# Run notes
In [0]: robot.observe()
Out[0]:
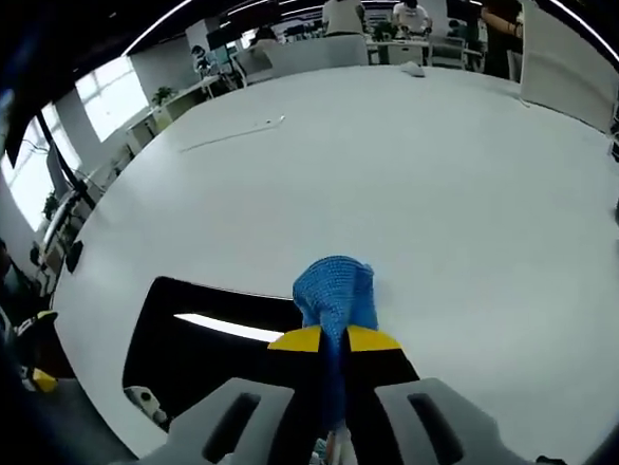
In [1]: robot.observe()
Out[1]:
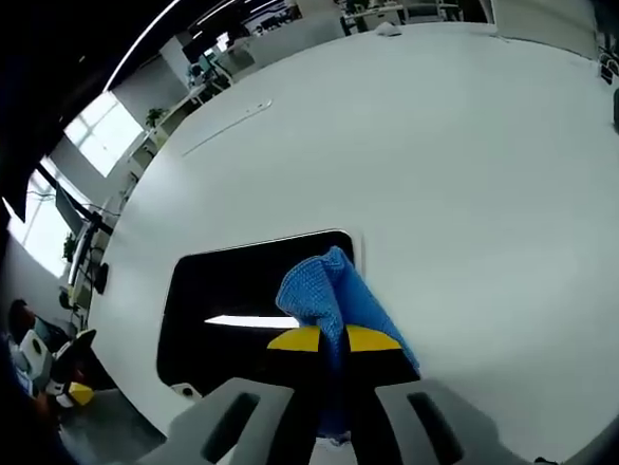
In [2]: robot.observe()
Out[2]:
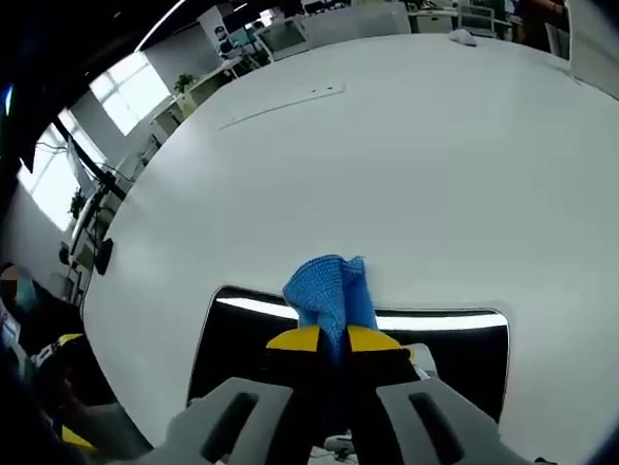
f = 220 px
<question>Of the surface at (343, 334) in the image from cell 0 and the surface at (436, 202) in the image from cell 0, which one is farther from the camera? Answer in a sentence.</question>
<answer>Out of the surface at (436, 202) in the image from cell 0 and the surface at (343, 334) in the image from cell 0, the one further from the camera is the surface at (436, 202) in the image from cell 0.</answer>
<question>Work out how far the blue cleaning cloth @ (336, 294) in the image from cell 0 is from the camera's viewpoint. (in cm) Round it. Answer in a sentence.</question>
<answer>From the lens, the blue cleaning cloth @ (336, 294) in the image from cell 0 is about 12 cm away.</answer>
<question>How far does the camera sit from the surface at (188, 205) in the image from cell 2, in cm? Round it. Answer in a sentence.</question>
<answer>In camera coordinates, the surface at (188, 205) in the image from cell 2 has a depth of 29 cm.</answer>
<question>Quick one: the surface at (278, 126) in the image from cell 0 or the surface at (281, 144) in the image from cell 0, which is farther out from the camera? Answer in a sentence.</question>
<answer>Of the surface at (281, 144) in the image from cell 0 and the surface at (278, 126) in the image from cell 0, the more remote from the camera is the surface at (278, 126) in the image from cell 0.</answer>
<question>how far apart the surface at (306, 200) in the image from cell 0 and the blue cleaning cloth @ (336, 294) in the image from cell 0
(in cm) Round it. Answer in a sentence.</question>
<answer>Between the surface at (306, 200) in the image from cell 0 and the blue cleaning cloth @ (336, 294) in the image from cell 0, the distance is 14 cm.</answer>
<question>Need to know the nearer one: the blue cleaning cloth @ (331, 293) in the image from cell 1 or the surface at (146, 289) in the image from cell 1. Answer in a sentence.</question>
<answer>Between the blue cleaning cloth @ (331, 293) in the image from cell 1 and the surface at (146, 289) in the image from cell 1, the one that comes first in depth is the blue cleaning cloth @ (331, 293) in the image from cell 1.</answer>
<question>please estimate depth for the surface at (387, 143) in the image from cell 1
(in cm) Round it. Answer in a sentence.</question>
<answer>The surface at (387, 143) in the image from cell 1 lies at roughly 20 cm from the camera.</answer>
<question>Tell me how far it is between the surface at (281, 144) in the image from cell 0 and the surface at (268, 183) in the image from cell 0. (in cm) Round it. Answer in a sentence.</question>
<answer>The direct distance between the surface at (281, 144) in the image from cell 0 and the surface at (268, 183) in the image from cell 0 works out to 10 cm.</answer>
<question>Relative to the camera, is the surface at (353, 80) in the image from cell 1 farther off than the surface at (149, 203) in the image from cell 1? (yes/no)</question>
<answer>no</answer>
